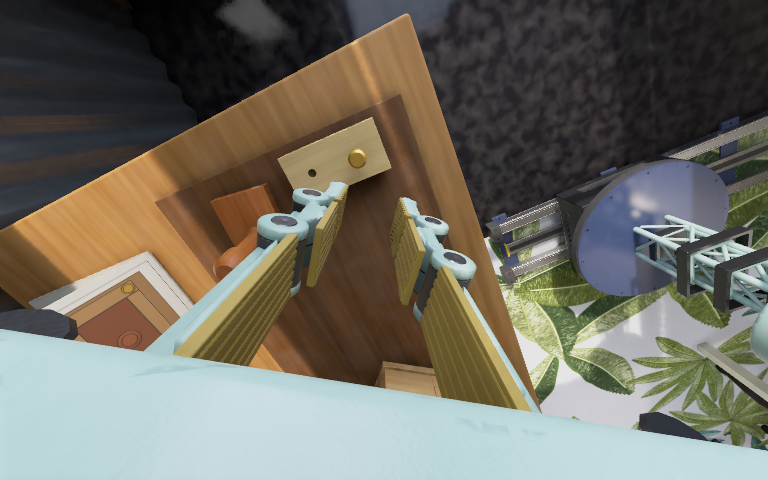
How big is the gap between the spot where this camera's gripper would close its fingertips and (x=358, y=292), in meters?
0.209

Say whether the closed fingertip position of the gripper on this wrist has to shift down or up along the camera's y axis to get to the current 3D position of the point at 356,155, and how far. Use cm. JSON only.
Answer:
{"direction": "up", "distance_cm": 5.9}

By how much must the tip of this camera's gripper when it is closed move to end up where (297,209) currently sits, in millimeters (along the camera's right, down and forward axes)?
(-38, -5, -36)

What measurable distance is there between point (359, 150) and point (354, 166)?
1.4 centimetres

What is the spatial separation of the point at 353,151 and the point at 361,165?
1.3 cm

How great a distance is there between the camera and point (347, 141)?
27.6 centimetres

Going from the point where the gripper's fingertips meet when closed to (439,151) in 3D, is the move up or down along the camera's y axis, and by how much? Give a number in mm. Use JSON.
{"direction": "up", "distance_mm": 88}

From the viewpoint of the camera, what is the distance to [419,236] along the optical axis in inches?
5.90

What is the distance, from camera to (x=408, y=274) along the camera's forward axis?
140mm

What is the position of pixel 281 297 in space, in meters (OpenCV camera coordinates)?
(-0.040, 0.023, 0.114)

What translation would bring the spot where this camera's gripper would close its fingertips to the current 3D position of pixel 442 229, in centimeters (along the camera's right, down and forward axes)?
(4.5, 0.7, -2.9)

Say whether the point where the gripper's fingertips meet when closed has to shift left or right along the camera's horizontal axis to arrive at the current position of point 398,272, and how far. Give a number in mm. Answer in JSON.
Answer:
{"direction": "right", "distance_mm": 19}

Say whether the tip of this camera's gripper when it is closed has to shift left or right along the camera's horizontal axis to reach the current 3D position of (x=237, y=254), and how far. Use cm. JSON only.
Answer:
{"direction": "left", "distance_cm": 12.6}

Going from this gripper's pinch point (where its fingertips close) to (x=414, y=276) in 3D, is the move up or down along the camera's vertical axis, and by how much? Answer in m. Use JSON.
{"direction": "down", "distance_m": 0.030}

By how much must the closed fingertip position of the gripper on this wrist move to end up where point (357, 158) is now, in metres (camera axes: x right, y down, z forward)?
(-0.012, -0.057, 0.048)

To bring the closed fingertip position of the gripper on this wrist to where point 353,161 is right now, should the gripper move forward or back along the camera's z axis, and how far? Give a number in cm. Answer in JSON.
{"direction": "forward", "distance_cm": 4.9}

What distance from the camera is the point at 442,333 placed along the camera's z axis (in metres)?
0.109

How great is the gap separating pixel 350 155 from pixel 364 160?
0.041ft

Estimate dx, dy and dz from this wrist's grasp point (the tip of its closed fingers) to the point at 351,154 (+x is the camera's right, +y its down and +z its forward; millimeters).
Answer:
(-17, -60, 46)

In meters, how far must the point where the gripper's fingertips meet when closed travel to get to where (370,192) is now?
0.141
